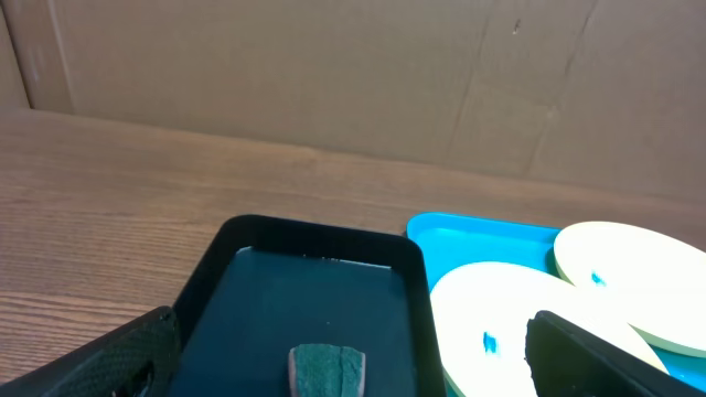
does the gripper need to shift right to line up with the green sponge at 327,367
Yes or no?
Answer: No.
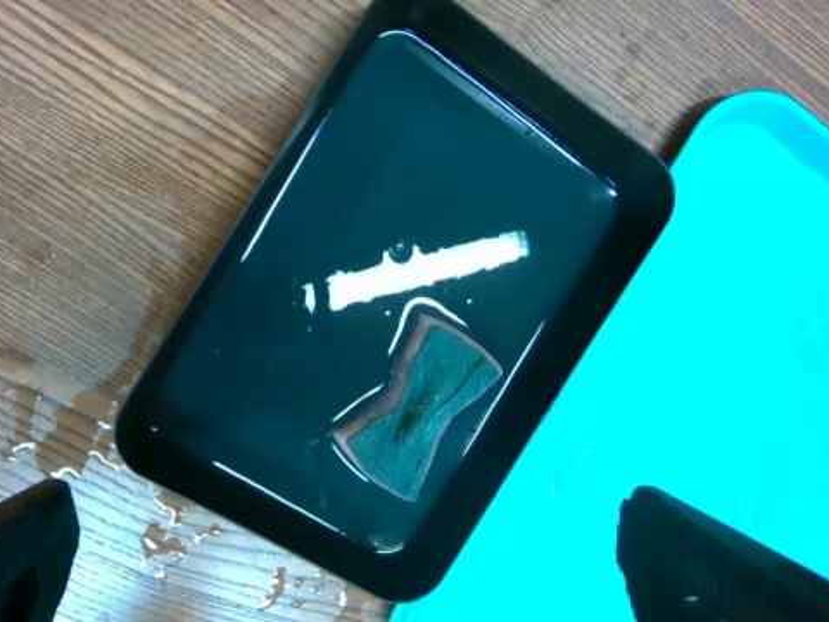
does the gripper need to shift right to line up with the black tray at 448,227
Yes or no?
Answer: Yes.
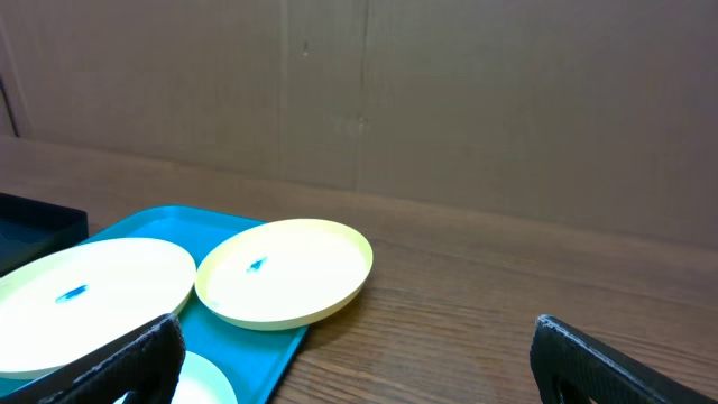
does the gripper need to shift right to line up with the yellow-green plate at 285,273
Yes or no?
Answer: No.
